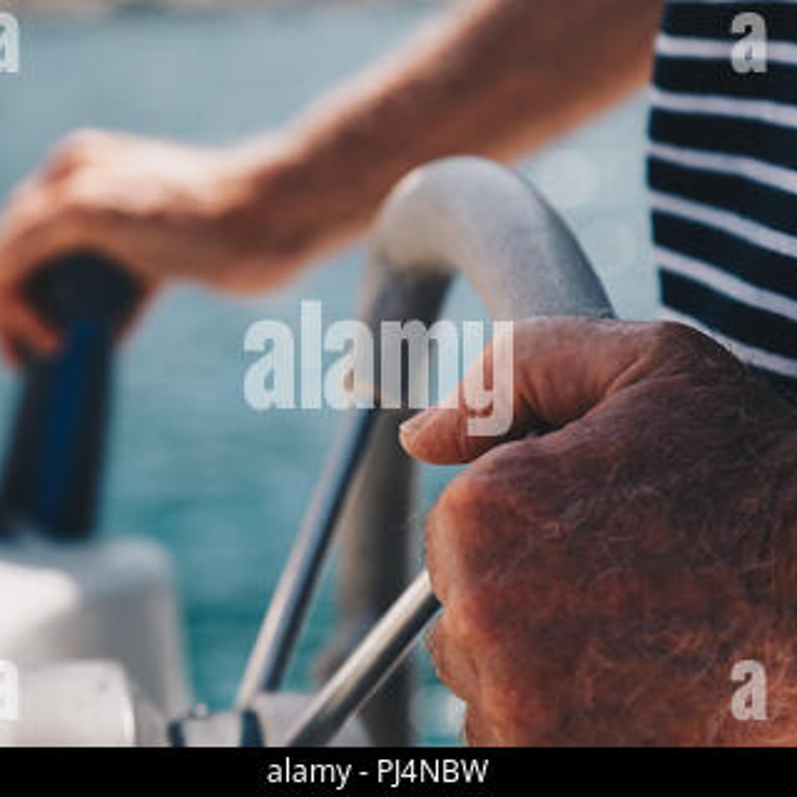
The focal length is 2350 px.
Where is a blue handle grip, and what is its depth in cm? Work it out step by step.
Position in the image: (63, 404)
Endpoints: (36, 529), (98, 255)
Size in the image = √((98 - 36)² + (529 - 255)²) = 281 px
Physical size ≈ 10.5 cm
Distance = focal length · physical size / size in the image = 2350 · 10.5 / 281 = 87.8 cm
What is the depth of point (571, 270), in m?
0.498
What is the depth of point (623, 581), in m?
0.435
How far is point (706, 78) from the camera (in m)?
0.632
